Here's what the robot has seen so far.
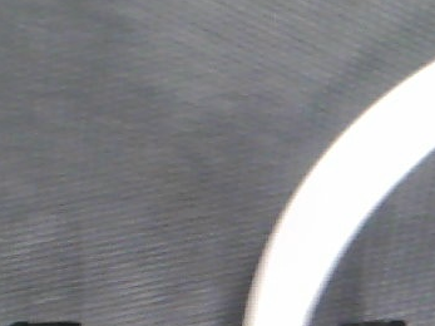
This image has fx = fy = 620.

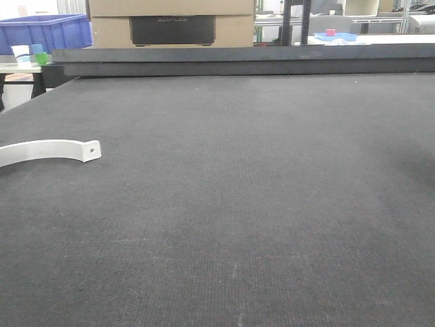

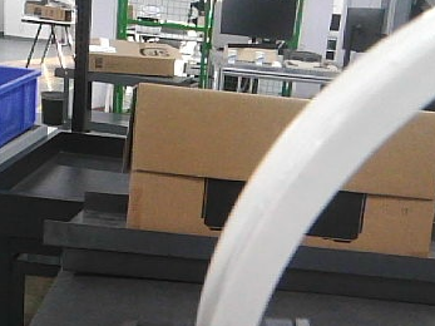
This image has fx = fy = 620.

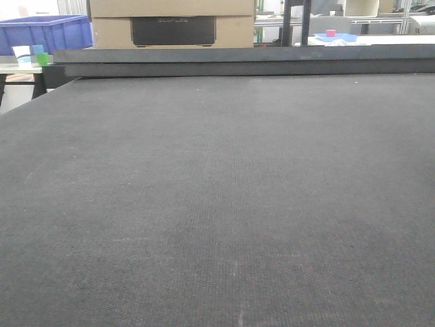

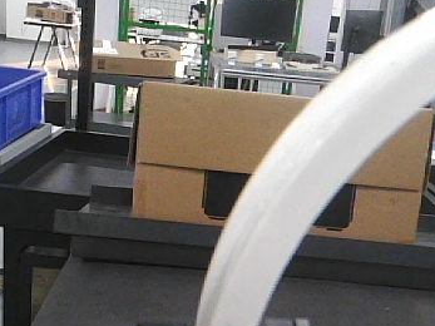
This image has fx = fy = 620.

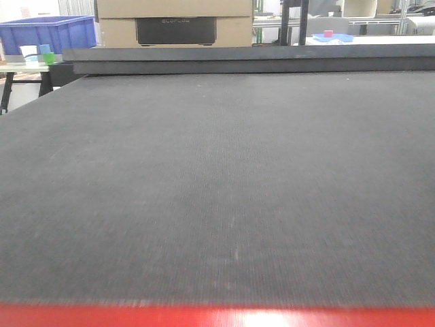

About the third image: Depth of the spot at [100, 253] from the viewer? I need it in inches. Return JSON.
{"answer_in": 35.7}

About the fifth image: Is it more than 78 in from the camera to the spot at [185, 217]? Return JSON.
{"answer": false}

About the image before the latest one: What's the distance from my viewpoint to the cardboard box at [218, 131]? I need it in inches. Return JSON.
{"answer_in": 37.7}

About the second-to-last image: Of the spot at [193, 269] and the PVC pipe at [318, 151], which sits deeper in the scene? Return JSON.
{"answer": "spot at [193, 269]"}

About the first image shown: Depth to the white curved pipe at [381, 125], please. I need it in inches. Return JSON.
{"answer_in": 5.0}

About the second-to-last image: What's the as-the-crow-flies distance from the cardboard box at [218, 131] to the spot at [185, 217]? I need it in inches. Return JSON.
{"answer_in": 5.8}

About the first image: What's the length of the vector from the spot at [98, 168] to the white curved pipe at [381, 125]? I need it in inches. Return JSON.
{"answer_in": 2.3}

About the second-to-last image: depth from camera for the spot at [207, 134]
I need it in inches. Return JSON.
{"answer_in": 37.7}

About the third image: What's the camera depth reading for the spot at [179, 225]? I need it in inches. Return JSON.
{"answer_in": 36.6}

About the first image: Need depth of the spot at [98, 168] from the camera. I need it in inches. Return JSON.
{"answer_in": 5.2}

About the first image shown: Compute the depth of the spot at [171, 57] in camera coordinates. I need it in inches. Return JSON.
{"answer_in": 5.0}

